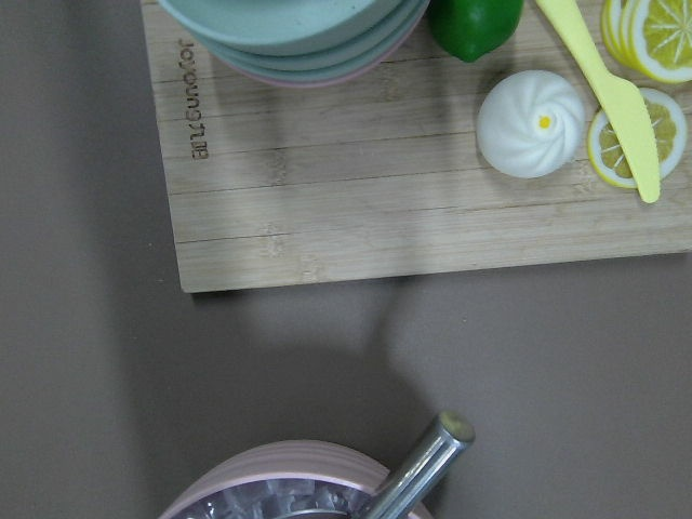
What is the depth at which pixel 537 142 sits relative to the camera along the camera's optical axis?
0.272 meters

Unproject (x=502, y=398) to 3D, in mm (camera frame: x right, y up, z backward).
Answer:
(109, -99, -350)

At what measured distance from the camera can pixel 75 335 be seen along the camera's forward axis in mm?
347

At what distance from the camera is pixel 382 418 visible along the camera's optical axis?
0.354 meters

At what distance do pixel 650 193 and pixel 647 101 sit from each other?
0.181 ft

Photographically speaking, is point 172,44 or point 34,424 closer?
point 172,44

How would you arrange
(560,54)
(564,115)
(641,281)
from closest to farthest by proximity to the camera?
(564,115), (560,54), (641,281)

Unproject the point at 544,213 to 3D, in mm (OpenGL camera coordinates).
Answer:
(124, 28, -314)

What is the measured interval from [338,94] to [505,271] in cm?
15.9

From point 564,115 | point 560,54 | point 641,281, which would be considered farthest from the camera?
point 641,281

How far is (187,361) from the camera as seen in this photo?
0.349 metres

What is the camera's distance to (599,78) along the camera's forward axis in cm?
29.4

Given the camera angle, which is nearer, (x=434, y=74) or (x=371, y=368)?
(x=434, y=74)

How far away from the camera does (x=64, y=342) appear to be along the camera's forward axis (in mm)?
348

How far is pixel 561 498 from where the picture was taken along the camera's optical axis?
14.26 inches

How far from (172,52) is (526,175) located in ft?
0.727

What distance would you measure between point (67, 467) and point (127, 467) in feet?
0.144

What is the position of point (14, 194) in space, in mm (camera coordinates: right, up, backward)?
(-221, 42, -331)

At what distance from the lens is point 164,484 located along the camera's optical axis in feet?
1.196

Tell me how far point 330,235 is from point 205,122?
0.103m

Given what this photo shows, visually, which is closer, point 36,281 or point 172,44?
point 172,44

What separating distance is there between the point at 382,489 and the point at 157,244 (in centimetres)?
21.2

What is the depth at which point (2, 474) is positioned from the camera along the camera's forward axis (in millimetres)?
365
